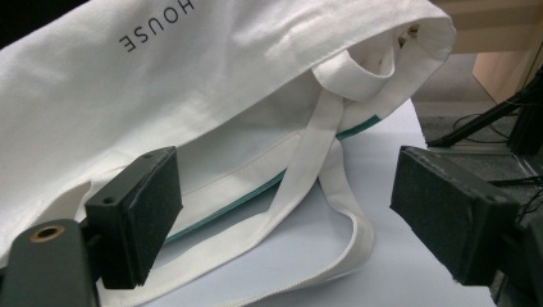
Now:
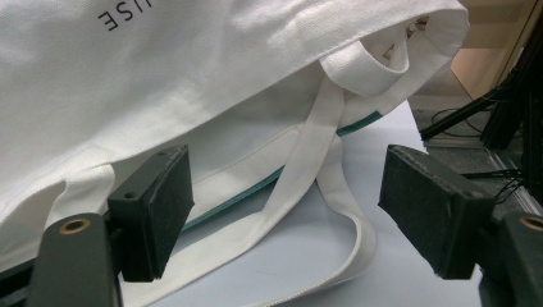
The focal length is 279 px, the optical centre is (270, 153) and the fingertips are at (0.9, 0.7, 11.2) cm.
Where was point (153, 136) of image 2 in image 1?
[166, 142]
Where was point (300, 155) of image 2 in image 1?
[301, 158]
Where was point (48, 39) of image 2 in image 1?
[78, 61]
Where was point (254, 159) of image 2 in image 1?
[259, 163]
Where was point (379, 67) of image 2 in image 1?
[364, 72]
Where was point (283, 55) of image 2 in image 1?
[279, 66]
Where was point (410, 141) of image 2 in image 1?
[418, 144]
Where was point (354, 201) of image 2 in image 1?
[355, 201]
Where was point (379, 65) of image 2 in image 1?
[364, 71]
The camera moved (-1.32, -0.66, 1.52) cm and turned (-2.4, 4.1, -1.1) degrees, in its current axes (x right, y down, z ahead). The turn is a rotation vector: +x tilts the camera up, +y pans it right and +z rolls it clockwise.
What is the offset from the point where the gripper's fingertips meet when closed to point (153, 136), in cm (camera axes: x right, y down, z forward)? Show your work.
In image 1: (166, 142)
Lens distortion: small
Without the rotation = (166, 142) rotated by (2.4, -4.1, 1.1) degrees = (143, 127)
Shift in x = 143 - 153 = -10 px
Pixels from centre = 143 - 270 = -127 px
Depth = (focal length * move right - pixels from centre * move ahead) / shift = (279 * (-1.32) - (-127) * 1.52) / (-10) = (-368.28 - (-193.04)) / (-10) = -175.24 / (-10) = 17.5 cm
Right of the camera = (x - centre x) * depth / focal length = (153 - 270) * 17.5 / 279 = -7.3 cm
Down from the camera = (y - centre y) * depth / focal length = (136 - 153) * 17.5 / 279 = -1.1 cm
Offset = (right, down, depth) - fingertips = (-7.3, -1.1, 17.5) - (0.9, 0.7, 11.2) = (-8.2, -1.8, 6.3) cm
Between the fingers? no
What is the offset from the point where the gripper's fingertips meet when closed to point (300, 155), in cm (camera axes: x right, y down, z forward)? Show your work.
In image 1: (301, 158)
Lens distortion: small
Without the rotation = (301, 158) rotated by (2.4, -4.1, 1.1) degrees = (281, 147)
Shift in x = 281 - 300 = -19 px
Pixels from centre = 281 - 270 = 11 px
Depth = (focal length * move right - pixels from centre * move ahead) / shift = (279 * (-1.32) - 11 * 1.52) / (-19) = (-368.28 - 16.72) / (-19) = -385 / (-19) = 20.3 cm
Right of the camera = (x - centre x) * depth / focal length = (300 - 270) * 20.3 / 279 = 2.2 cm
Down from the camera = (y - centre y) * depth / focal length = (155 - 153) * 20.3 / 279 = 0.1 cm
Offset = (right, down, depth) - fingertips = (2.2, 0.1, 20.3) - (0.9, 0.7, 11.2) = (1.3, -0.6, 9.1) cm
Between the fingers? no
